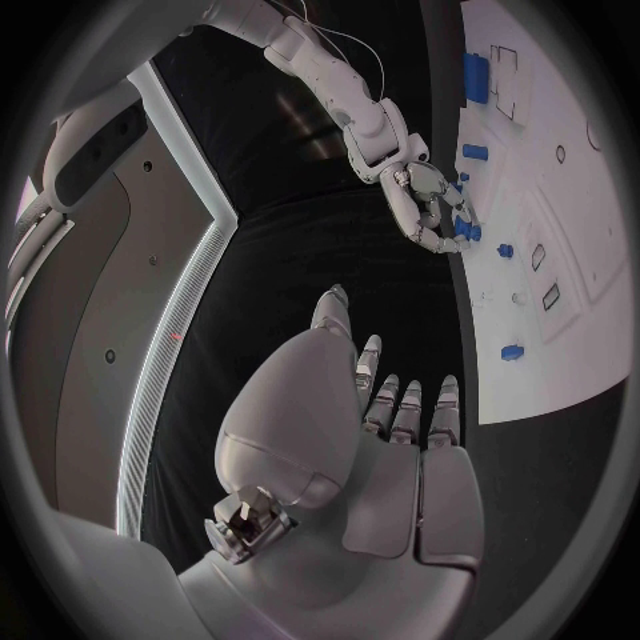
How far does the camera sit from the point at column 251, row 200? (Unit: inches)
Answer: That's 45.5 in.
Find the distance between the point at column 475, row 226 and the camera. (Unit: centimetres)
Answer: It's roughly 20.5 cm from the lens.
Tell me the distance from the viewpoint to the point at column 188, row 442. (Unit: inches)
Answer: The depth is 22.8 in.
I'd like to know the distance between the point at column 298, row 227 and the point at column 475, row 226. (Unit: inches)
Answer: ~32.5 in
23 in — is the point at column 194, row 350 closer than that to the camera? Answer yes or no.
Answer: no
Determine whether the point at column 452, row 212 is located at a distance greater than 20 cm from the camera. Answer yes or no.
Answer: yes
